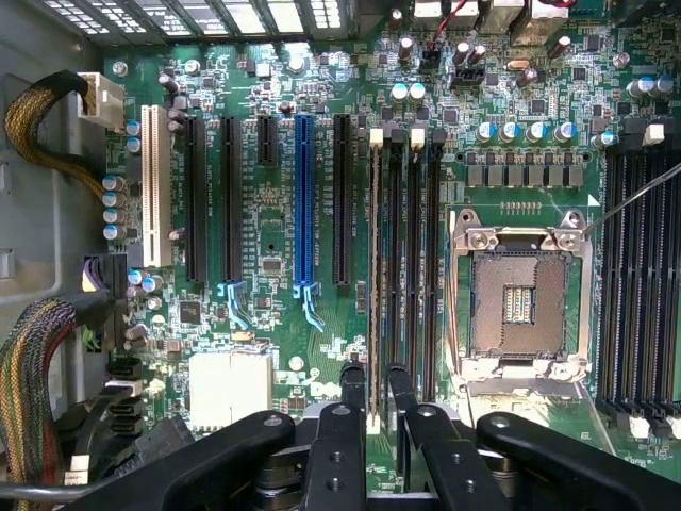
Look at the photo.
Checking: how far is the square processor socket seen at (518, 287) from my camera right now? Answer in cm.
I'd estimate 22.5 centimetres.
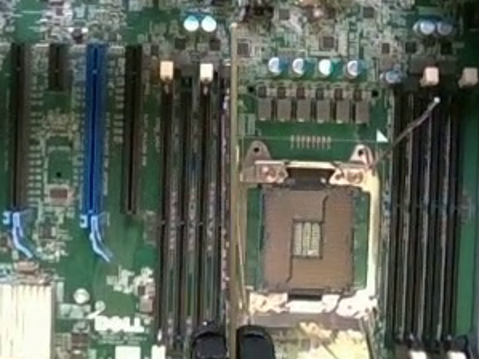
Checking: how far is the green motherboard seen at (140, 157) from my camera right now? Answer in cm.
I'd estimate 33.9 centimetres.
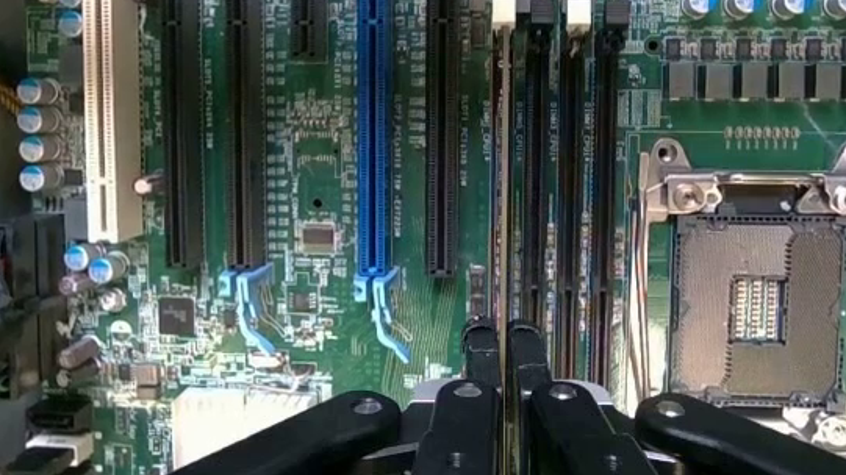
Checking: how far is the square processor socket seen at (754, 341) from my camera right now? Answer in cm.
I'd estimate 18.6 centimetres.
